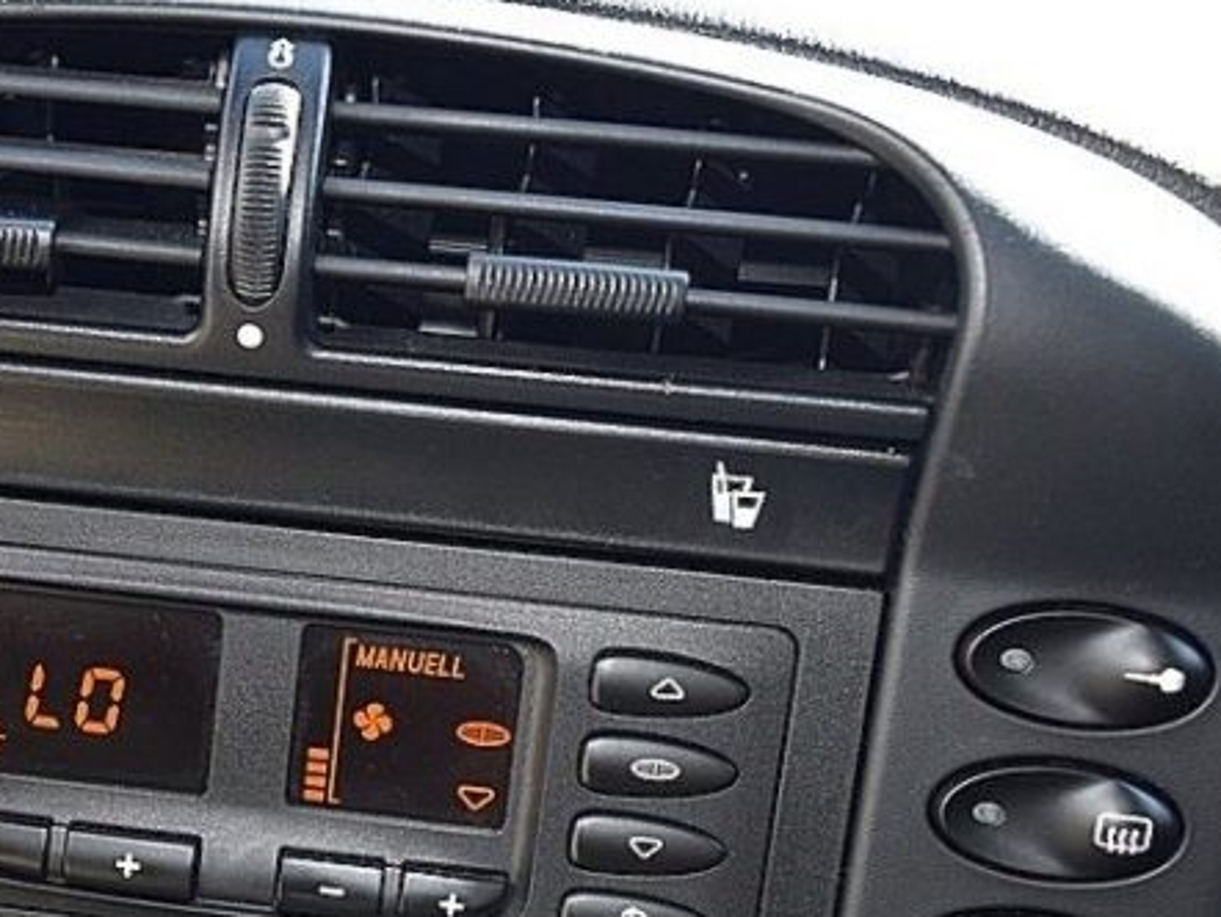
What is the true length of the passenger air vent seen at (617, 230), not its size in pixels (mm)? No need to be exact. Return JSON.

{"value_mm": 98}

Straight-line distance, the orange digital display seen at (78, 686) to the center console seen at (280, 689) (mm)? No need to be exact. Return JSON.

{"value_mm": 33}

